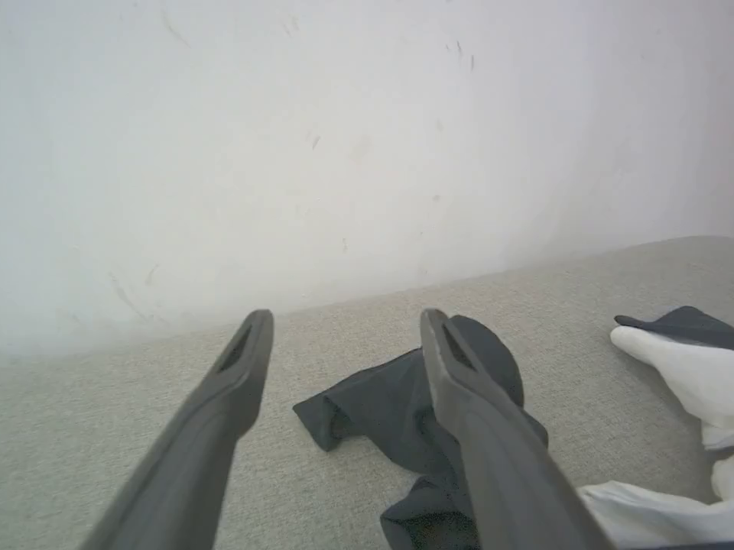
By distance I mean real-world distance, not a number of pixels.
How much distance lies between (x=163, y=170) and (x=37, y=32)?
142 millimetres

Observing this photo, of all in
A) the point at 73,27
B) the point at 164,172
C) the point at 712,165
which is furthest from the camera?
the point at 712,165

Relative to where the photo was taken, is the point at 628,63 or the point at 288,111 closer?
the point at 288,111

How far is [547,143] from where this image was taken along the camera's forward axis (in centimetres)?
50.1

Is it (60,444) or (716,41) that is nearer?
(60,444)

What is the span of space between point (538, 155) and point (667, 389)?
34.8 centimetres

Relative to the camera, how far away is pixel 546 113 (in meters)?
0.475

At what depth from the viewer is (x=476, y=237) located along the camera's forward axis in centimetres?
54.9

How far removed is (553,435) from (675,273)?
310 mm

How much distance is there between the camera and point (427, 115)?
16.83 inches

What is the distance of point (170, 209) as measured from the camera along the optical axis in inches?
15.52

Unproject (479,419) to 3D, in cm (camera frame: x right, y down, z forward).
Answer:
(2.1, 2.7, 7.2)

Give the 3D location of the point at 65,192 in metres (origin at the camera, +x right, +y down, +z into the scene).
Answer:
(-0.292, -0.080, 0.353)

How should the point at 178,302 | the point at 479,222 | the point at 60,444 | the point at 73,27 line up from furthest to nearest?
1. the point at 479,222
2. the point at 178,302
3. the point at 73,27
4. the point at 60,444

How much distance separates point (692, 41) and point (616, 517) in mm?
622

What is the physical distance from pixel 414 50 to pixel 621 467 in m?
0.391

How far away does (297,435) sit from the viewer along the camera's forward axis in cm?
22.5

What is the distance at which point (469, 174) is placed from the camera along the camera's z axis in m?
0.489

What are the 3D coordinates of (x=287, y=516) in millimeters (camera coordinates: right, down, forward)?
(-39, 116, 184)

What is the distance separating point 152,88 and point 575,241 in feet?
2.023

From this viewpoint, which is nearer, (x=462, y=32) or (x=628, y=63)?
(x=462, y=32)

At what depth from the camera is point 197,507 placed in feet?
0.190

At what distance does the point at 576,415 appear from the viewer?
23.5 cm
